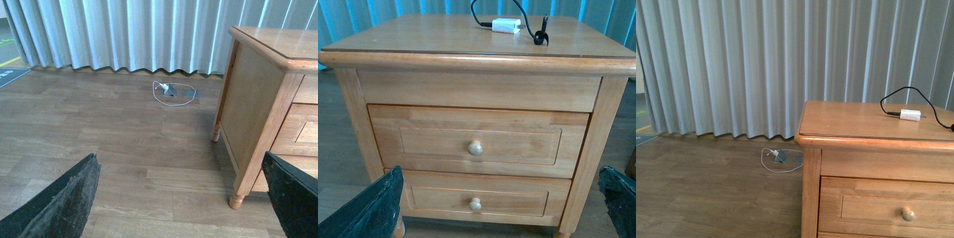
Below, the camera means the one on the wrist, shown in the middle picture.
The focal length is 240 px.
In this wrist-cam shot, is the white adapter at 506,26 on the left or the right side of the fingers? right
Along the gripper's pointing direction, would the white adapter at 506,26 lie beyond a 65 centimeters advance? no
